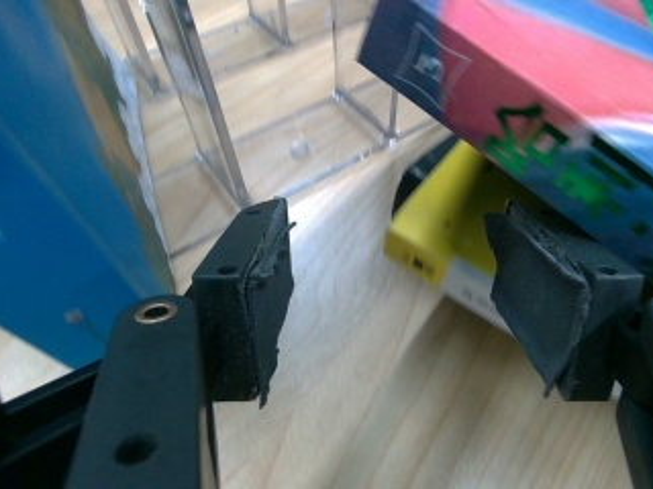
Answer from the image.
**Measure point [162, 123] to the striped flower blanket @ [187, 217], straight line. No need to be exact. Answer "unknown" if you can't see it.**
unknown

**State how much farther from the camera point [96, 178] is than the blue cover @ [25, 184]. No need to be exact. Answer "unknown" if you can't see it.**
4cm

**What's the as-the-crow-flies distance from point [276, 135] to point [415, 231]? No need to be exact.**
13cm

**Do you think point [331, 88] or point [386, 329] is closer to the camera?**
Point [386, 329]

